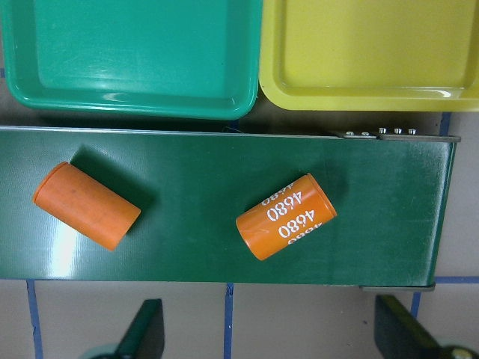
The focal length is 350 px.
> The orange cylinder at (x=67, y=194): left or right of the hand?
left
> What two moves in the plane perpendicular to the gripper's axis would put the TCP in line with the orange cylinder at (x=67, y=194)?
left 16.5 centimetres, up 2.9 centimetres
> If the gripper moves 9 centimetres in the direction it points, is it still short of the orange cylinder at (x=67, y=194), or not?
yes
